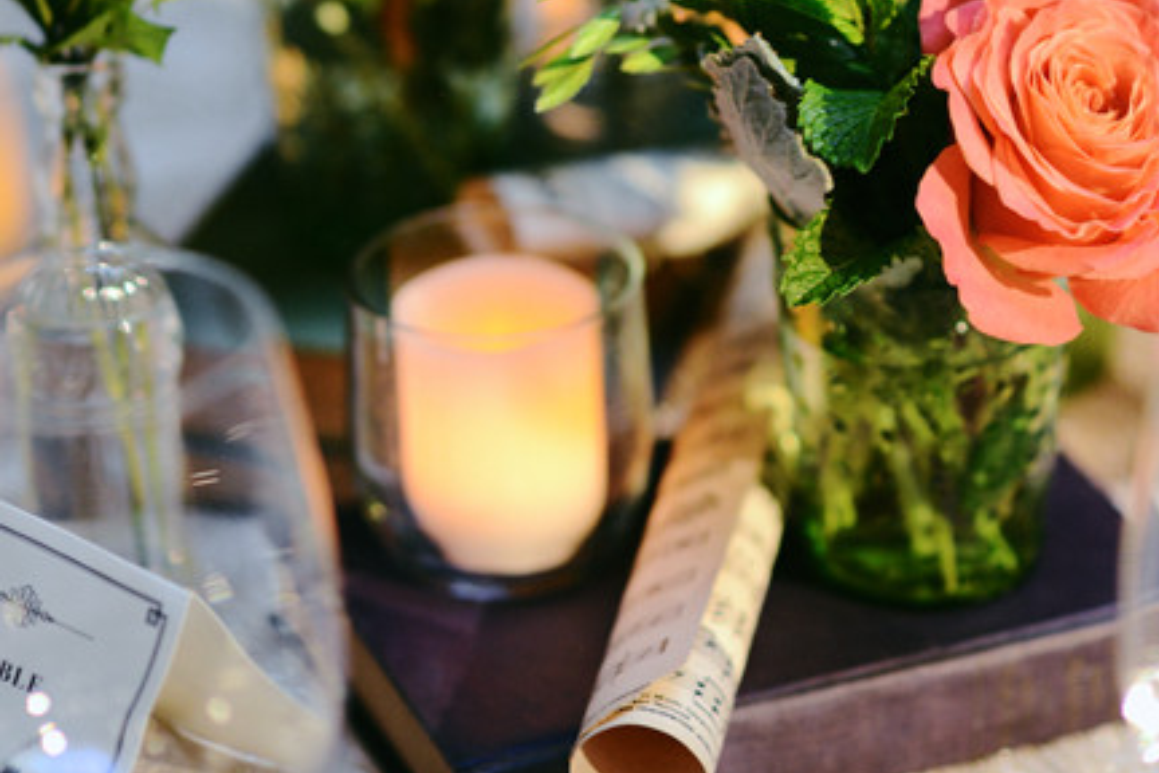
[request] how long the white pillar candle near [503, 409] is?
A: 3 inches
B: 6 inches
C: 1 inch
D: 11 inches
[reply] A
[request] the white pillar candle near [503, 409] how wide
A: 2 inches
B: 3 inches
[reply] A
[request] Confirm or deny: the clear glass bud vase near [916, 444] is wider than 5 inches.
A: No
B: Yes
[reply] A
